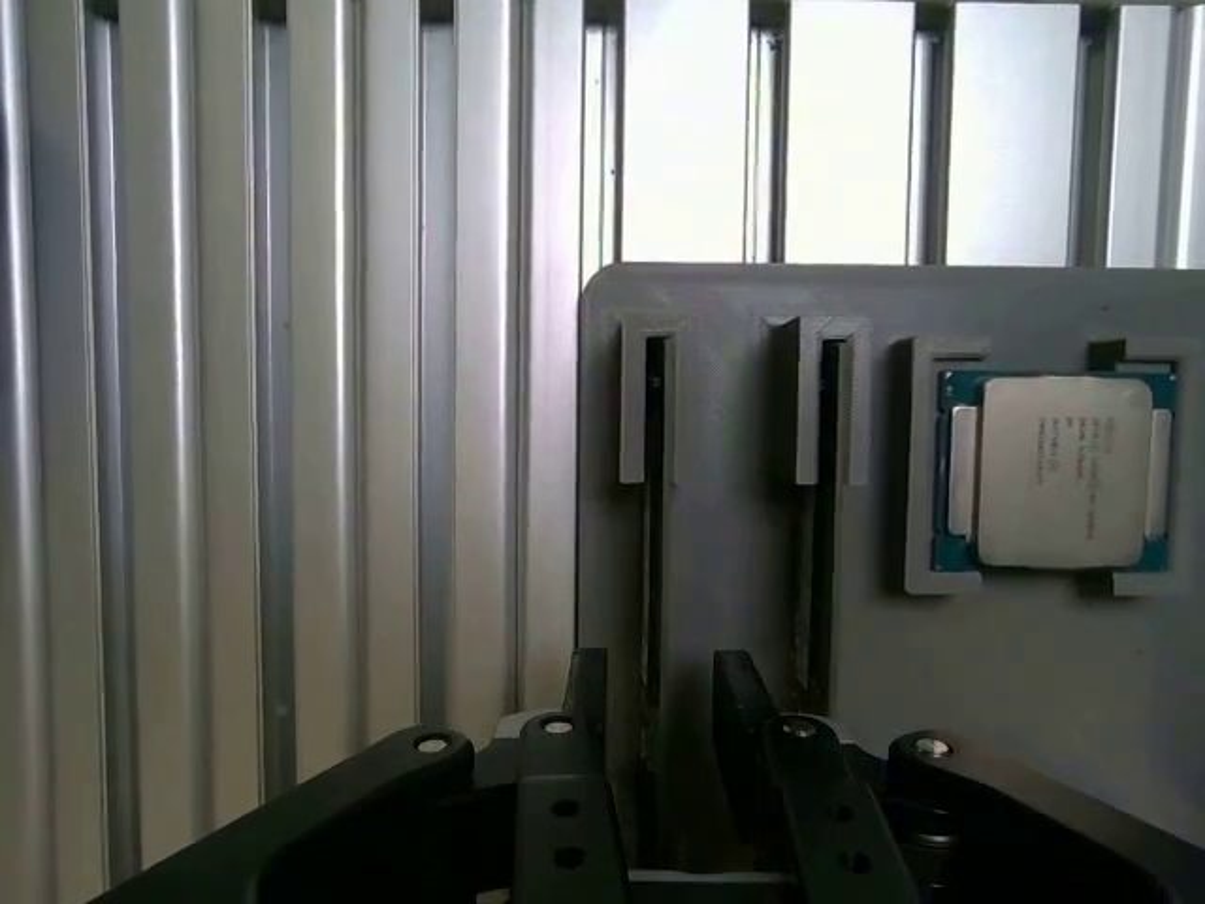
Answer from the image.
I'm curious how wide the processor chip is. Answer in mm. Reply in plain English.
The estimated width of the processor chip is 38 millimetres.

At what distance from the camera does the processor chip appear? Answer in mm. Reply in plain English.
The image puts the processor chip at a depth of 160 millimetres.

